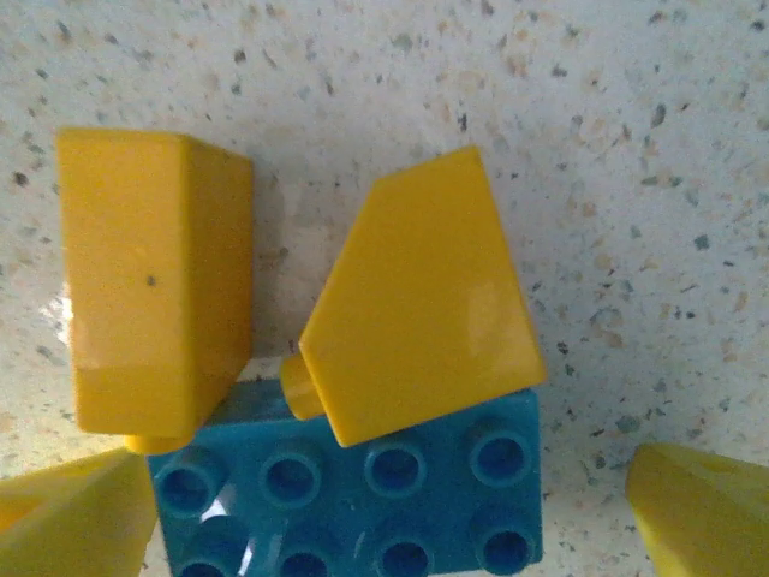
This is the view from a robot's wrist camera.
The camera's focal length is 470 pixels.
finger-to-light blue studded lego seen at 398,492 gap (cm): 2.2
